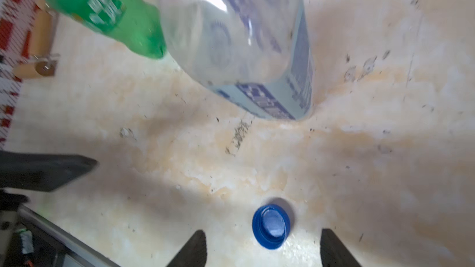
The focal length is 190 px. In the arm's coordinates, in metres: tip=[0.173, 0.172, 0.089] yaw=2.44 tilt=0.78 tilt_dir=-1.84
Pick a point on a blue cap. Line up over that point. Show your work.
Blue cap: at (270, 219)
Going straight down, the gripper lands at: (300, 217)
Gap right in the image ≈ -0.026 m
Gap up in the image ≈ -0.004 m
Image right, in the arm's axes = (cos(yaw), sin(yaw)) = (cos(2.44), sin(2.44)) = (-0.764, 0.645)
Image up, in the arm's axes = (-sin(yaw), cos(yaw)) = (-0.645, -0.764)
Move = gap right · image right + gap up · image up = -0.026 · (-0.764, 0.645) + (-0.004) · (-0.645, -0.764) = (0.022, -0.014) m
New position = tip + move = (0.173, 0.172) + (0.022, -0.014) = (0.195, 0.158) m
Length of the move = √(0.022² + (-0.014)²) = 0.026 m
Lined up before moving (within 0.02 m)? 0.026 ≥ 0.02, so no
